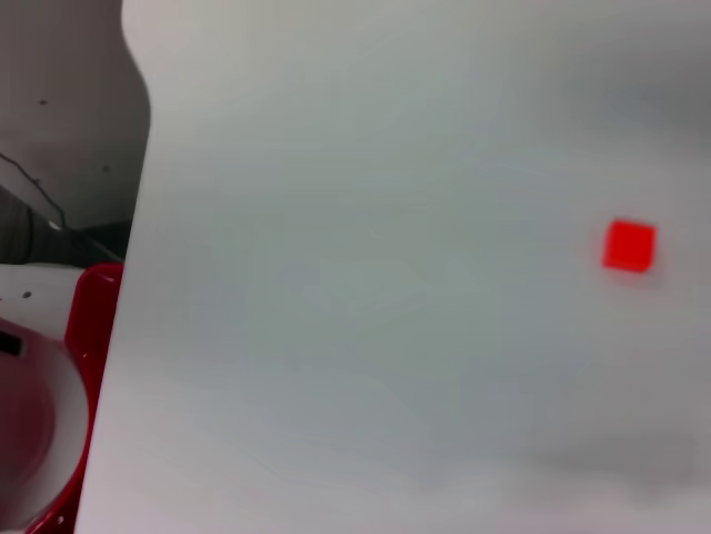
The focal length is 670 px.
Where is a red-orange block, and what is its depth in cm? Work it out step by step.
Pixel: (630, 246)
Opposite edges: (604, 243), (656, 250)
Apparent size = √((656 - 604)² + (250 - 243)²) = 52 px
Actual size ≈ 1.9 cm
Depth = focal length · actual size / apparent size = 670 · 1.9 / 52 = 24.5 cm
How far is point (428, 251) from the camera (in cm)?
27.0
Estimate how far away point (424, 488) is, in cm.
24.6
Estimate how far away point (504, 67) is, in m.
0.288
